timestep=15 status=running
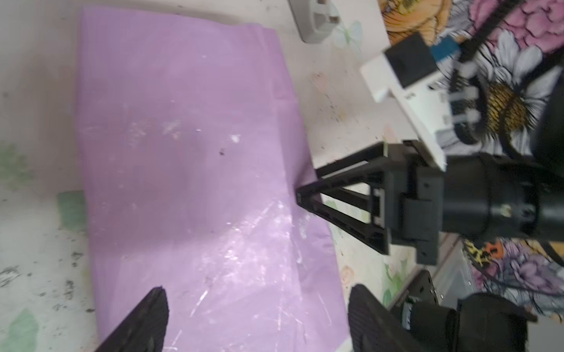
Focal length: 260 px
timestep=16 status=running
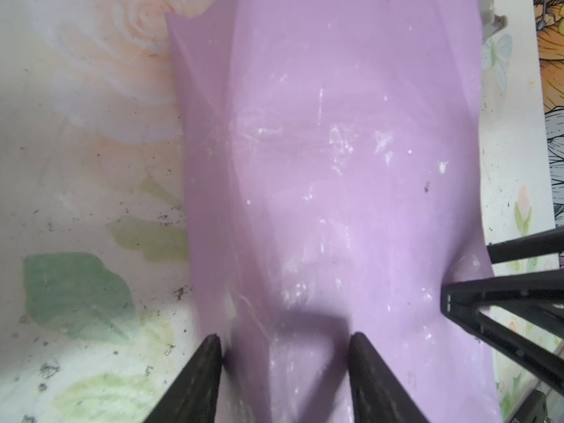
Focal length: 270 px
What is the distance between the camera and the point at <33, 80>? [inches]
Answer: Approx. 4.4 inches
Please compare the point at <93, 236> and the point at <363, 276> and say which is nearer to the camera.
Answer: The point at <363, 276>
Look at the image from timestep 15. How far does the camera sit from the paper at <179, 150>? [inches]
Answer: Approx. 6.9 inches
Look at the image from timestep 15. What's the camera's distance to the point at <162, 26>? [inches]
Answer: Approx. 7.1 inches
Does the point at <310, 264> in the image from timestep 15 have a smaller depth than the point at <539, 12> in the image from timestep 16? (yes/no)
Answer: Yes
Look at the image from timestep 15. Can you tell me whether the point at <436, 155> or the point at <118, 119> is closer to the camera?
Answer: The point at <118, 119>
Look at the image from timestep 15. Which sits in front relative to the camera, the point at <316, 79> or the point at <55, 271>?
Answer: The point at <55, 271>
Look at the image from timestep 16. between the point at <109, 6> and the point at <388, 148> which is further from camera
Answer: The point at <109, 6>
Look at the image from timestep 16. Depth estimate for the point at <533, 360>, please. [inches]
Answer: Approx. 4.5 inches
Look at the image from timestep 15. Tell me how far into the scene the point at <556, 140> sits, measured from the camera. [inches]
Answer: Approx. 6.3 inches
